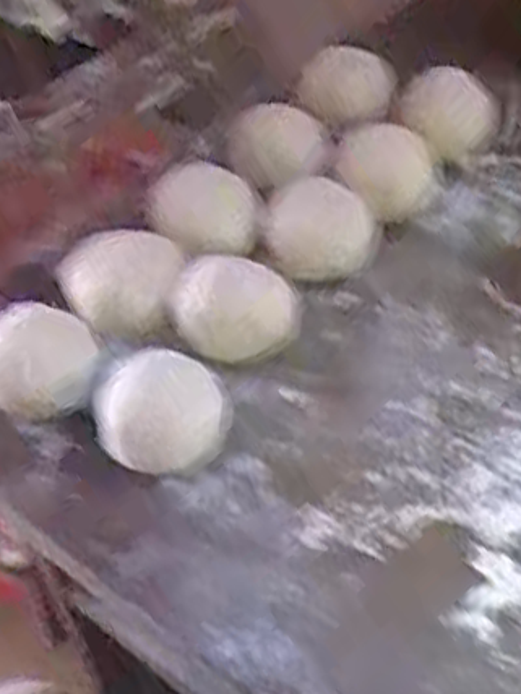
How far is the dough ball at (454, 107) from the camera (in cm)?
53.2
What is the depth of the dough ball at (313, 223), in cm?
48.7
